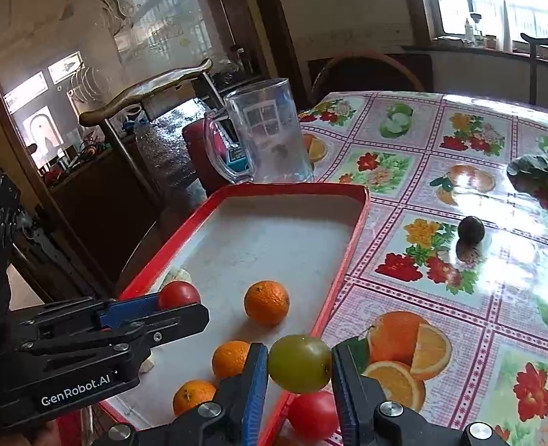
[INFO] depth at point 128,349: 11 cm
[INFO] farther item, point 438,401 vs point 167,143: Point 167,143
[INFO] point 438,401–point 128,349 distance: 18 cm
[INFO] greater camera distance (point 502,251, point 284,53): Point 284,53
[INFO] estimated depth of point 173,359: 23 cm
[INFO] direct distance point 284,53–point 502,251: 178 cm
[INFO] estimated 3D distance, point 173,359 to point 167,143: 63 cm
